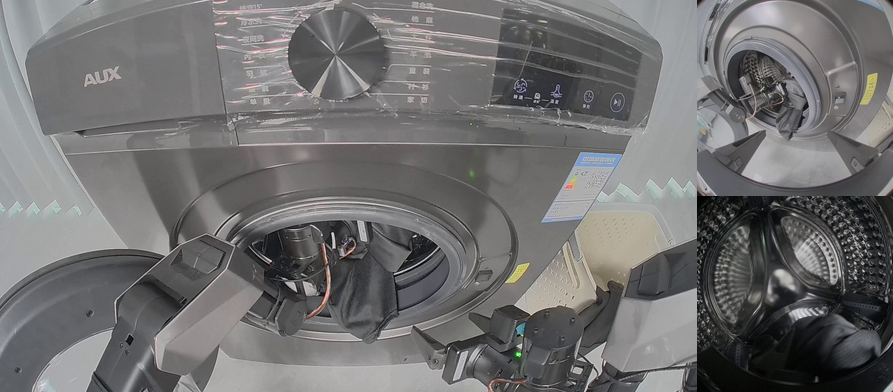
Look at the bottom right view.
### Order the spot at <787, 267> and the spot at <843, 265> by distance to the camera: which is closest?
The spot at <787, 267>.

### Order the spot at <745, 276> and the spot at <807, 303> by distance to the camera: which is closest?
The spot at <745, 276>.

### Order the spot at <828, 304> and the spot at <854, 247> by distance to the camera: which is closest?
The spot at <854, 247>.

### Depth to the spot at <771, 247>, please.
Approx. 12.6 cm.

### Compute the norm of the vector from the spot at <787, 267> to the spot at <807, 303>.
Approx. 11.4 cm.

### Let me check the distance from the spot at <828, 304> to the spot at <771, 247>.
Approx. 27.0 cm.

